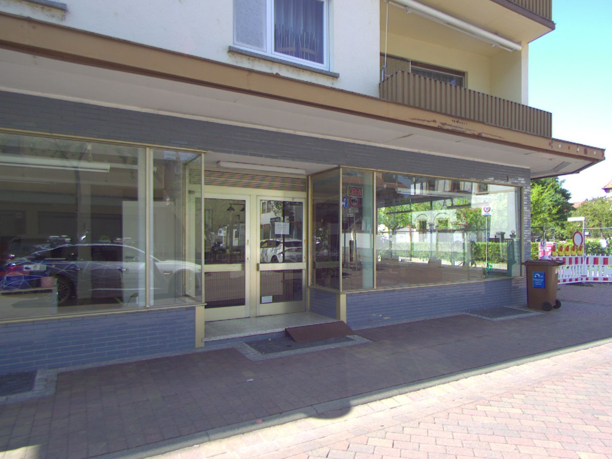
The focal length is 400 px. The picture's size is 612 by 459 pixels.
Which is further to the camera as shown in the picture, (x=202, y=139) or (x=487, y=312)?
(x=487, y=312)

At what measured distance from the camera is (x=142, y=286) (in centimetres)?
528

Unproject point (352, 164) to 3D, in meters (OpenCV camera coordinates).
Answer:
(0.82, -1.09, 7.06)

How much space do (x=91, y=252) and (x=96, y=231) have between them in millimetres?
806

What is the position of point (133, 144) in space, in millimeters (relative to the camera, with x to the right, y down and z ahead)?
(-2237, -1059, 5288)

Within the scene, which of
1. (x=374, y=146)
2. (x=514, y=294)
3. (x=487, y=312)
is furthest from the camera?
(x=514, y=294)

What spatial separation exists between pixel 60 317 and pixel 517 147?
39.9 feet

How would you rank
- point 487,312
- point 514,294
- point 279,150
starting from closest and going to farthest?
point 279,150
point 487,312
point 514,294

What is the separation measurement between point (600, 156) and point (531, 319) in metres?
3.88

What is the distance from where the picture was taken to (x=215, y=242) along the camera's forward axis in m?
9.57

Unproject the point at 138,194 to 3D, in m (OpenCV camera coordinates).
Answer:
(-2.22, -0.45, 5.40)

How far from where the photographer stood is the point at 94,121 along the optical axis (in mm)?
5082

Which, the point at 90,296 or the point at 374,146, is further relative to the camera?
the point at 90,296

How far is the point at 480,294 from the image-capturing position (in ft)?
28.8

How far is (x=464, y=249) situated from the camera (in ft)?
32.3

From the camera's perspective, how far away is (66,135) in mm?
4919

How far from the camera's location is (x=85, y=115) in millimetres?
4969

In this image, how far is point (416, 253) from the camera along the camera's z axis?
28.8m

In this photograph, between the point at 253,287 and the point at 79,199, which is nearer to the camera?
the point at 253,287

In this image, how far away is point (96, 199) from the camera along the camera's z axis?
1224 cm

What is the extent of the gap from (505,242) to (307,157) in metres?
5.94

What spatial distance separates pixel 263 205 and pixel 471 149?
6.04 metres

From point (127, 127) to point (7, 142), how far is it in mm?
1547
